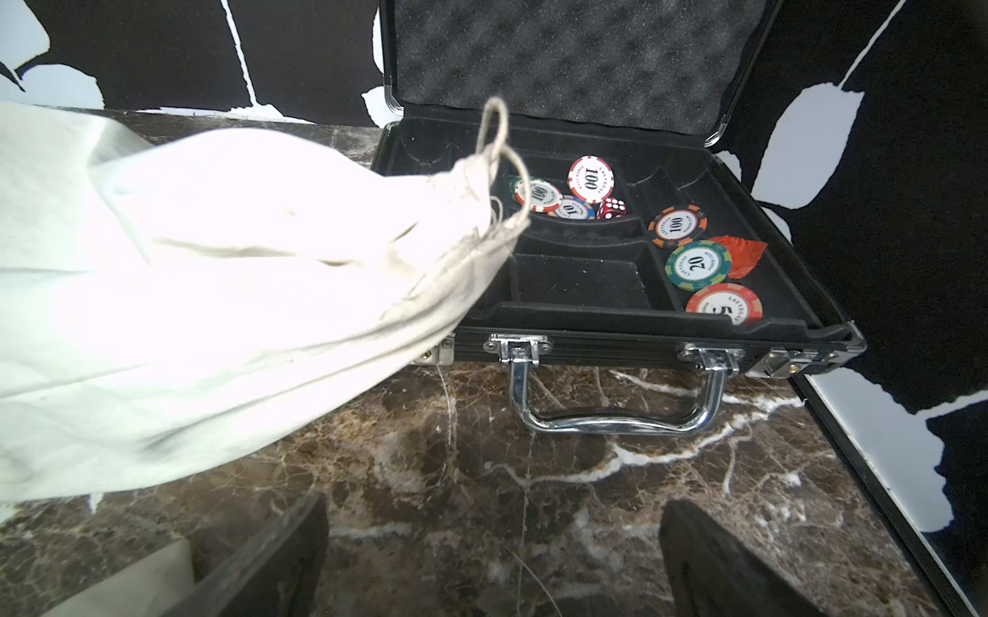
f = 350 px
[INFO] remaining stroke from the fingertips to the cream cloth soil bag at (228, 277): 26 mm
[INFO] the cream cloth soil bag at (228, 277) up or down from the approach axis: up
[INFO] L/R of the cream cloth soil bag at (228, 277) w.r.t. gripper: left
